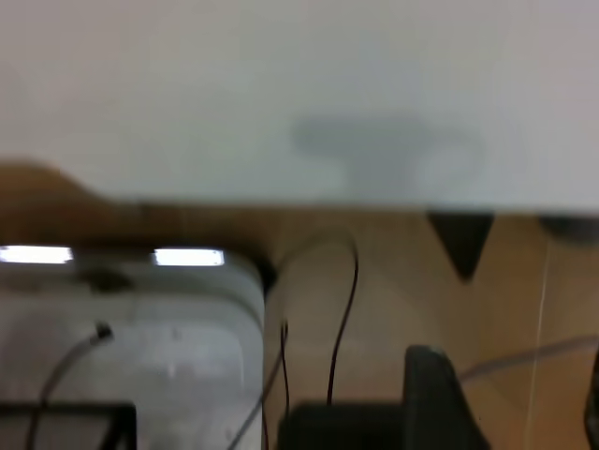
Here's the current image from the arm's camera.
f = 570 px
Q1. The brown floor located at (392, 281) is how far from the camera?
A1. approximately 68.3cm

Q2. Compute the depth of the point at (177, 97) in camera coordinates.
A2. approximately 37.0cm

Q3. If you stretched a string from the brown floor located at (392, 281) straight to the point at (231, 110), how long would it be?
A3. approximately 37.5cm

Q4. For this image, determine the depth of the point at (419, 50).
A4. approximately 37.8cm

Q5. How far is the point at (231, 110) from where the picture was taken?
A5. approximately 37.3cm

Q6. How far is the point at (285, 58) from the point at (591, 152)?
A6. approximately 22.0cm

